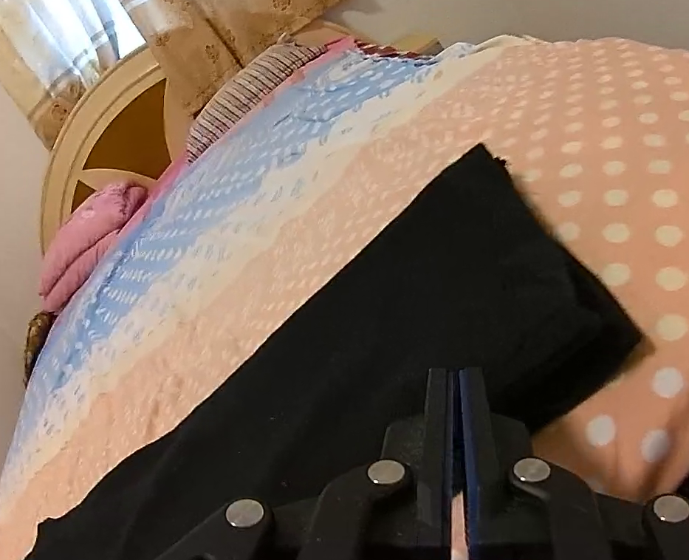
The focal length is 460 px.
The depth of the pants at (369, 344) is 19.5 cm.
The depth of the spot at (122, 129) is 179.1 cm.
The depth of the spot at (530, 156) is 22.3 cm.
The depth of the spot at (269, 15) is 166.6 cm.
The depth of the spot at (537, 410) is 13.7 cm.
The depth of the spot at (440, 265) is 18.5 cm.
